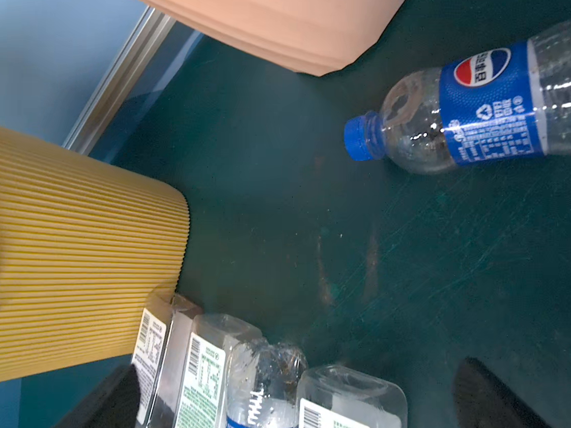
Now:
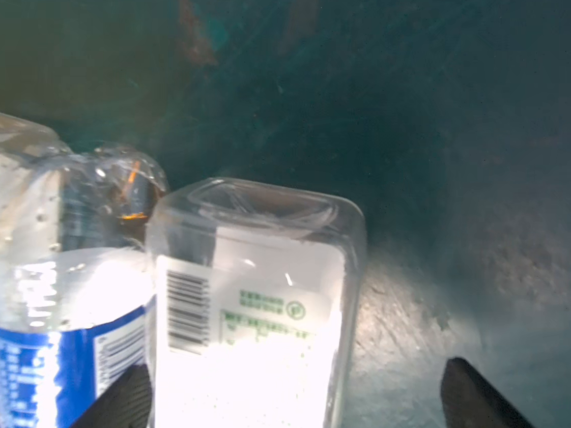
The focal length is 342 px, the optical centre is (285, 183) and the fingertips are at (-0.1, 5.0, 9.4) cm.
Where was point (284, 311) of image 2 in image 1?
out of view
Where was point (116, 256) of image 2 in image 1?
[281, 403]
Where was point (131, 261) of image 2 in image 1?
[287, 406]
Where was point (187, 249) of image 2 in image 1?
[314, 397]
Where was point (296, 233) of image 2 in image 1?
[361, 396]
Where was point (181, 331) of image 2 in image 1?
out of view
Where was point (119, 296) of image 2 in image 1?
[282, 420]
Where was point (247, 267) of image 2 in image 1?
[339, 410]
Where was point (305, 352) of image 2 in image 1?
out of view
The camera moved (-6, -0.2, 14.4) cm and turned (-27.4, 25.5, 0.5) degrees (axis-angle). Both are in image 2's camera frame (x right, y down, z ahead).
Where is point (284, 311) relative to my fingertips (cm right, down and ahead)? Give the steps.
In image 1: out of view, so can't triangulate
Depth by eye ~ 9.2 cm
Right of the camera ~ 0.0 cm
Down from the camera ~ 3.2 cm
Offset = (right, down, depth) - fingertips = (0.0, 3.2, 9.2) - (-0.1, 5.0, 9.4) = (0.1, -1.8, -0.2) cm
Is that point where the fingertips would close? maybe
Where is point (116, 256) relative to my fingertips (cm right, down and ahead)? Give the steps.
In image 1: (281, 403)
Lens distortion: small, but non-square pixels can throw off triangulation
Depth by eye ~ 11.2 cm
Right of the camera ~ -5.5 cm
Down from the camera ~ 2.2 cm
Offset = (right, down, depth) - fingertips = (-5.5, 2.2, 11.2) - (-0.1, 5.0, 9.4) = (-5.4, -2.8, 1.8) cm
Is that point where the fingertips would close? no
